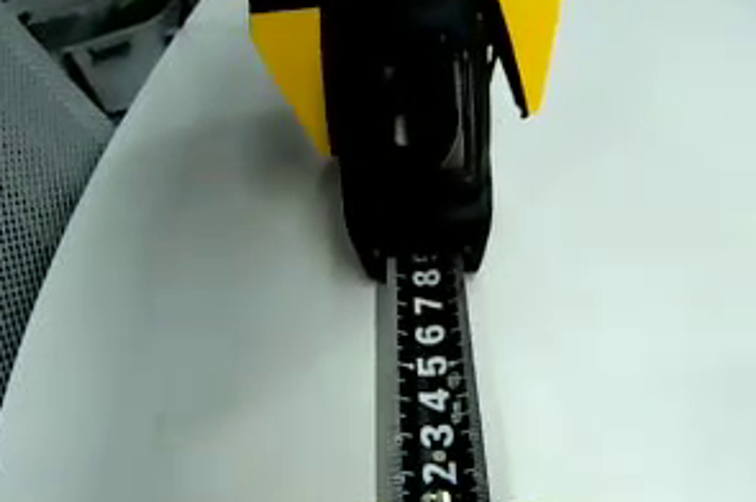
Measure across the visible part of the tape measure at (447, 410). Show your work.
Real size ≈ 2.2 cm
Edge pixels: (393, 416), (477, 407)
Size in the image = √((477 - 393)² + (416 - 407)²) = 84 px
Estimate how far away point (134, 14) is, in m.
1.197
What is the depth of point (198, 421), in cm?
14.5
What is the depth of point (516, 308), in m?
0.167
